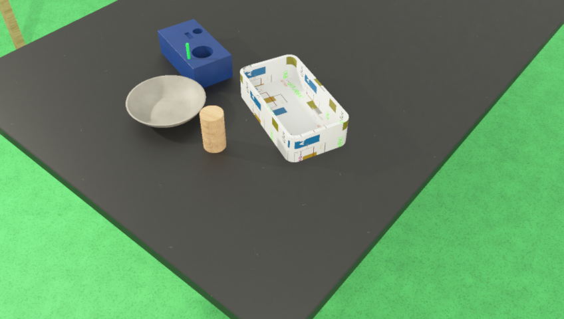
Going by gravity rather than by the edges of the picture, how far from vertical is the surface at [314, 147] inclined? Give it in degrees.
0

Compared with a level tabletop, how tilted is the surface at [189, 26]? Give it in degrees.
0

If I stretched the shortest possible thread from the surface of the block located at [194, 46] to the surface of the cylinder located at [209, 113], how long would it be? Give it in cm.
15.5

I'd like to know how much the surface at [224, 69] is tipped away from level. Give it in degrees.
90

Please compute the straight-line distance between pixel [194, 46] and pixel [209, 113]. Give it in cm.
26.0

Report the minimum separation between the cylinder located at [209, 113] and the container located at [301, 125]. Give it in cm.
8.5

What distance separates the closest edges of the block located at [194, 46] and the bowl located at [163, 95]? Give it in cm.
0.6

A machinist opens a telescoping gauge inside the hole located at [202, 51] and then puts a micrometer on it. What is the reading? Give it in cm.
4.7

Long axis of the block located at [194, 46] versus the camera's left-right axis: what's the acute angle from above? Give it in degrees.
56

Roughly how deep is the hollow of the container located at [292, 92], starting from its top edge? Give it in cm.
5.6

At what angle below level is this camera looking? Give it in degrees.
46

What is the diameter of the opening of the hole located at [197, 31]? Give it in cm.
2.3

